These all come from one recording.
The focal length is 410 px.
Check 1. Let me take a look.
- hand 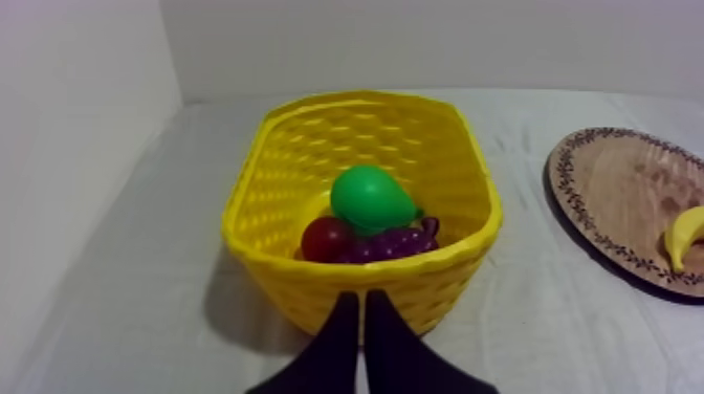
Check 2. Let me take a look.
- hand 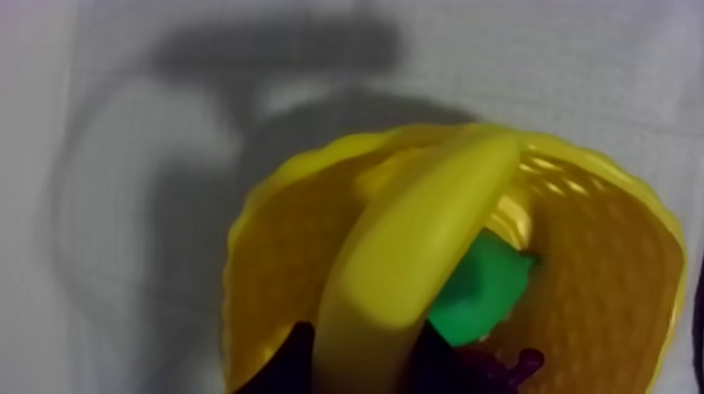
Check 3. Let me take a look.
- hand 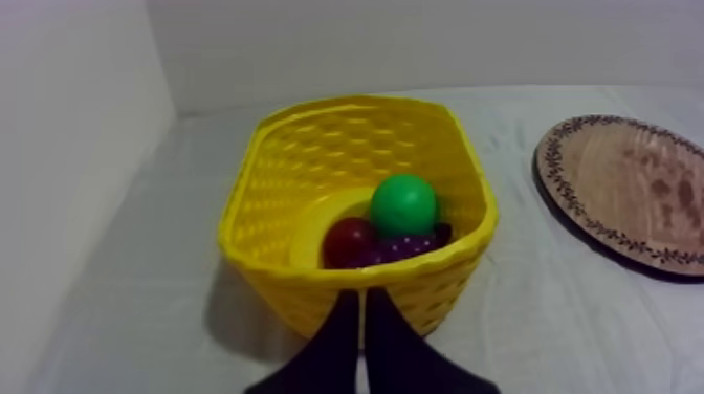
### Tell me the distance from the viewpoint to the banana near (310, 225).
16 inches.

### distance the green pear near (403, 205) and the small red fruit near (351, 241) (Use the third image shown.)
2 inches.

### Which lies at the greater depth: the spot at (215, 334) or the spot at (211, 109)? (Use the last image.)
The spot at (211, 109).

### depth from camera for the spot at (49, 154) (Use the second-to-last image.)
11 inches.

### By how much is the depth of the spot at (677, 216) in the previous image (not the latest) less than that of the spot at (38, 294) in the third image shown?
4 inches.

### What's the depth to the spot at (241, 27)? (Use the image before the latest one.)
10 inches.

